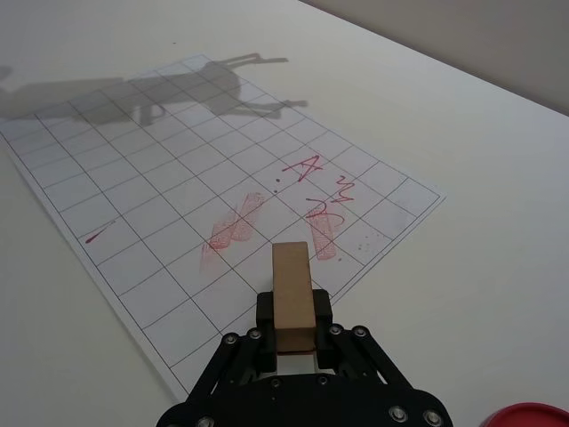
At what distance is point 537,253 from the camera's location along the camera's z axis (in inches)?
8.84

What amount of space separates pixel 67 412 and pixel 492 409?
0.206 meters

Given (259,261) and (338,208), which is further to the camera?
(338,208)

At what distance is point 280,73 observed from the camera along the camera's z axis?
13.81 inches

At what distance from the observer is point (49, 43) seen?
1.259 ft

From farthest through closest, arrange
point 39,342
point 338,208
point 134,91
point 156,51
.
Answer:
point 156,51
point 134,91
point 338,208
point 39,342

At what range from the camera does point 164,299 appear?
20.3 cm

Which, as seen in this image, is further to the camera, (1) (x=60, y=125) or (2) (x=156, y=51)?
(2) (x=156, y=51)

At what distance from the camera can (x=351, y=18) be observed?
0.442m

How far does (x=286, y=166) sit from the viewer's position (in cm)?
26.9

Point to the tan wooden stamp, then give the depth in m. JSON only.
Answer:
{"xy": [292, 289], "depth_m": 0.163}

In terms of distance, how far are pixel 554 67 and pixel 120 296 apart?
40.5 centimetres

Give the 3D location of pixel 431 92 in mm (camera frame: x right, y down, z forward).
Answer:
(141, -118, 337)

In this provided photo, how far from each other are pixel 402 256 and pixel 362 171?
7.7 cm

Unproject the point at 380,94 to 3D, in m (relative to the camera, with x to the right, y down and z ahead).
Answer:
(0.090, -0.113, 0.332)

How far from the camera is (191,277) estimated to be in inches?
8.36

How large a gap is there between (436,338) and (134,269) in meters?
0.181

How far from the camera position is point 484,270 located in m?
0.216

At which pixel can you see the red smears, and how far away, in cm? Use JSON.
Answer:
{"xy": [233, 224], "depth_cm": 23.6}
